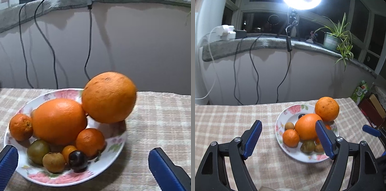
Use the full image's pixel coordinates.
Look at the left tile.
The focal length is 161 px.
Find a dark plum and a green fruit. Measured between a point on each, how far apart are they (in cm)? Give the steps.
Dark plum: pixel (78, 161), depth ≈ 17.2 cm
Green fruit: pixel (38, 152), depth ≈ 19.0 cm
Offset across the image ≈ 5.0 cm
Depth offset = 19.0 - 17.2 = 1.8 cm
Straight-line distance = √(offset across the image² + depth offset²) = √(5.0² + 1.8²) = 5.3 cm
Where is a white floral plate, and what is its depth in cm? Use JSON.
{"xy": [69, 179], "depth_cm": 16.4}
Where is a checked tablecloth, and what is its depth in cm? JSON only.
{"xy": [171, 121], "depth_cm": 24.4}
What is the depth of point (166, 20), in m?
0.344
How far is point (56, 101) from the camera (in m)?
0.212
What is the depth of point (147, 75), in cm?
46.6
